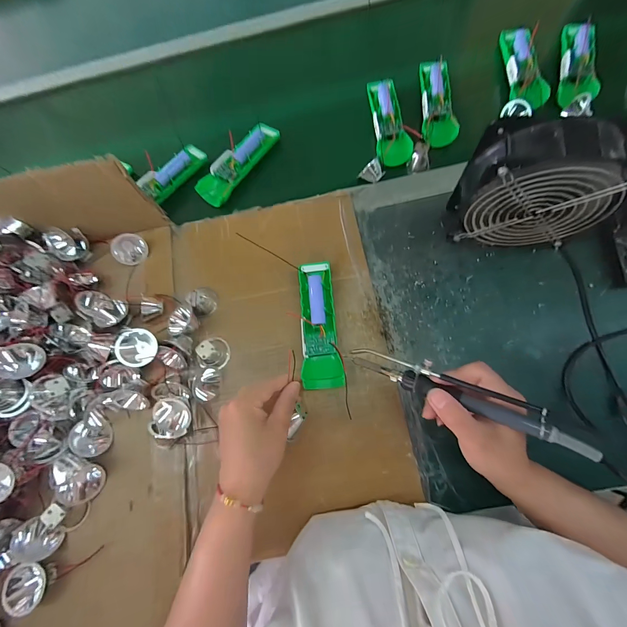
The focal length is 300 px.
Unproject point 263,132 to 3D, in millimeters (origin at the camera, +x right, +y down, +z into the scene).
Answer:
(-76, -275, 449)

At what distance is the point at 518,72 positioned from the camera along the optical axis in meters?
0.405

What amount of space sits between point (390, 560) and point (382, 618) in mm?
40

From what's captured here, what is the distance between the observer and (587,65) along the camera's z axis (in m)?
0.388

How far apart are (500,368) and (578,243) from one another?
183mm

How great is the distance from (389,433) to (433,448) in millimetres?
51

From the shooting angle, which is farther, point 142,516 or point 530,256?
point 530,256

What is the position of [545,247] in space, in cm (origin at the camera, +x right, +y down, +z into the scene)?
(29.1, -8.3, 37.1)

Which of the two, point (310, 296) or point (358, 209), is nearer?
point (310, 296)

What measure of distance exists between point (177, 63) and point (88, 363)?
652 millimetres

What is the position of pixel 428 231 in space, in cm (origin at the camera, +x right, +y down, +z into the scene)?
(15.7, -11.2, 40.4)

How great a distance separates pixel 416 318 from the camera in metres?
0.380

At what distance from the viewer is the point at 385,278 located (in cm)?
39.7

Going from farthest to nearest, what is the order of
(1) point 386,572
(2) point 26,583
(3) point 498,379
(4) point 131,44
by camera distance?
(4) point 131,44
(2) point 26,583
(3) point 498,379
(1) point 386,572

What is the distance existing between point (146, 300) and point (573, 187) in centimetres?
47.9

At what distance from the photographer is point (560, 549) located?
0.715 feet

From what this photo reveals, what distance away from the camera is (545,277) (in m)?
0.370

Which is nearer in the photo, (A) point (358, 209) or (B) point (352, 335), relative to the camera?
(B) point (352, 335)

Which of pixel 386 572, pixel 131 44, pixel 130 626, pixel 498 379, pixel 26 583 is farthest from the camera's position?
pixel 131 44

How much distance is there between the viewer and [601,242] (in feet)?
1.170

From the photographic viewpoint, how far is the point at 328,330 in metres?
0.360

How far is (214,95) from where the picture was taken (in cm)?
70.6

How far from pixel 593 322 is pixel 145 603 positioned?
0.606 m
